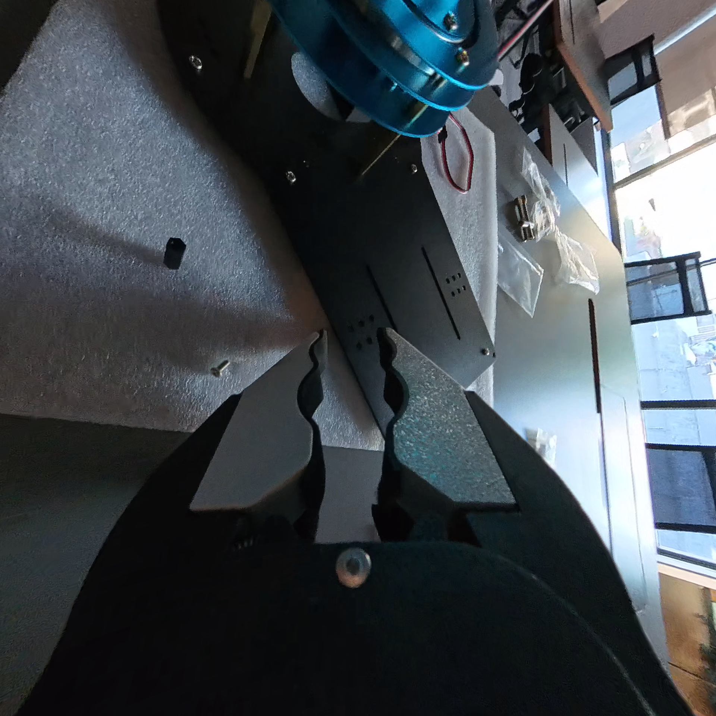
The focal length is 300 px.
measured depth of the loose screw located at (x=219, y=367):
12 cm
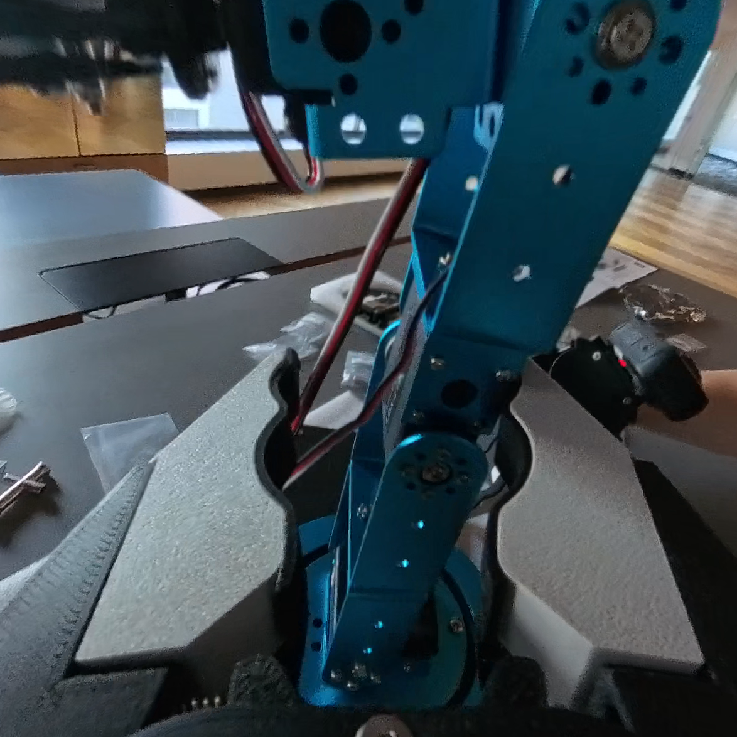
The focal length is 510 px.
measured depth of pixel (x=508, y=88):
7 cm
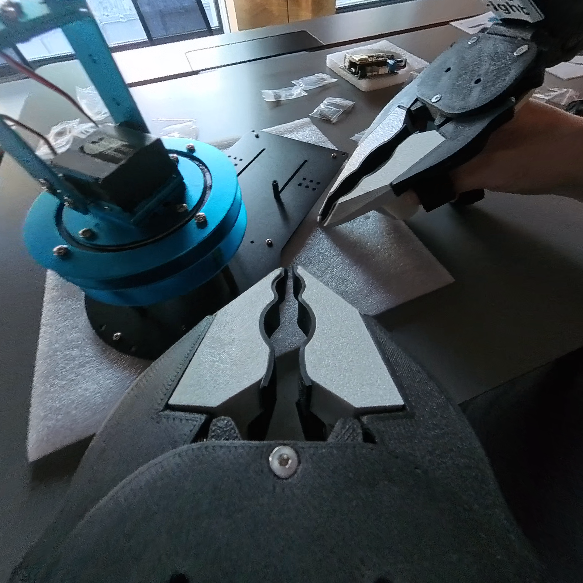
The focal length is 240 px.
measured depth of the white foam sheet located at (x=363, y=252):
21 cm
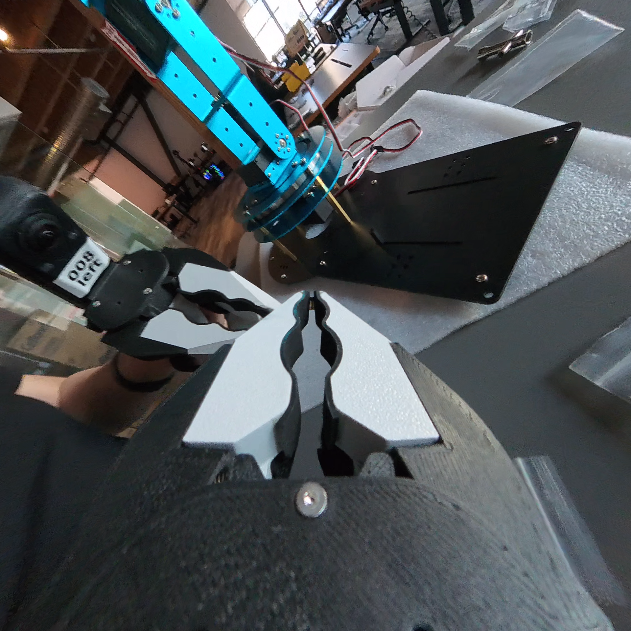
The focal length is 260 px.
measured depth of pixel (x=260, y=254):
38 cm
